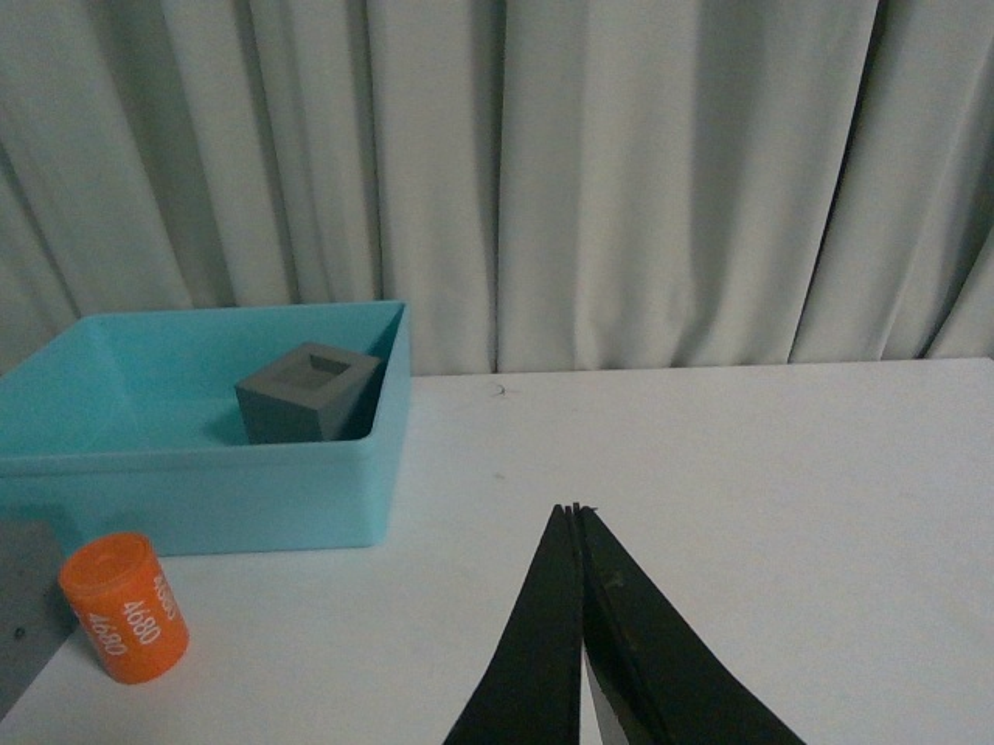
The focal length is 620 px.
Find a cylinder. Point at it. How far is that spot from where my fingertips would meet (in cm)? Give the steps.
Where the fingertips would meet: at (547, 518), depth ~ 10.0 cm
Cylinder: at (125, 607), depth ~ 34.0 cm
Ahead = object depth - fingertip depth = 34.0 - 10.0 = 24.0 cm
Right of the fingertips ~ -21.6 cm
Down from the fingertips ~ 10.4 cm
Distance = sqrt(ahead**2 + right**2 + down**2) = sqrt(24.0**2 + (-21.6)**2 + 10.4**2) = 33.9 cm
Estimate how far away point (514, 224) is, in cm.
57.9
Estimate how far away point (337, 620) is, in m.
0.408
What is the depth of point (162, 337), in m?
0.616
